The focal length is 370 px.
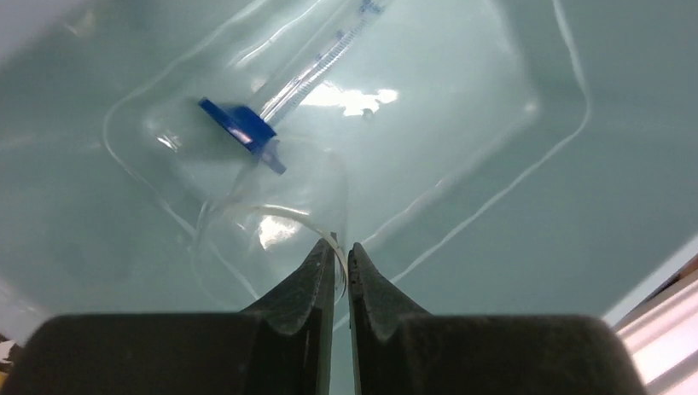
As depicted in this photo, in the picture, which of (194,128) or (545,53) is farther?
(545,53)

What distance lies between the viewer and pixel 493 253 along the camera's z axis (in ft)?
0.772

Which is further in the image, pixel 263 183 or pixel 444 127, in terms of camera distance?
pixel 444 127

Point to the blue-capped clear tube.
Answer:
(247,128)

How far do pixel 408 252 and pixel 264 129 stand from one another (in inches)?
5.32

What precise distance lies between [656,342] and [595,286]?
33.1 centimetres

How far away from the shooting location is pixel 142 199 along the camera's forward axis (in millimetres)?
226

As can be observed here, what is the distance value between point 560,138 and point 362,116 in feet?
0.476

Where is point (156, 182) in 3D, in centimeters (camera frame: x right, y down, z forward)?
(-11.8, -0.9, 22.5)

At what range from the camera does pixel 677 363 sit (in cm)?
42.3

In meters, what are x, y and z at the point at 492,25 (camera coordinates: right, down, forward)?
(0.101, -0.121, 0.259)

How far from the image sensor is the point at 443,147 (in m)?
0.275

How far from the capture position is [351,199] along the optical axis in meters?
0.264

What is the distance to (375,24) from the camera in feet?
0.770

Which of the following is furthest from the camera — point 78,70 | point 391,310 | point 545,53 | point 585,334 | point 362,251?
point 545,53

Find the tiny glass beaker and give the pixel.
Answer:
(264, 217)

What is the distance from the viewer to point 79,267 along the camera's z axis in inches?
8.93

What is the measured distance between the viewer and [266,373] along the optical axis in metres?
0.039

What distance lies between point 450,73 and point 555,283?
15.3 centimetres
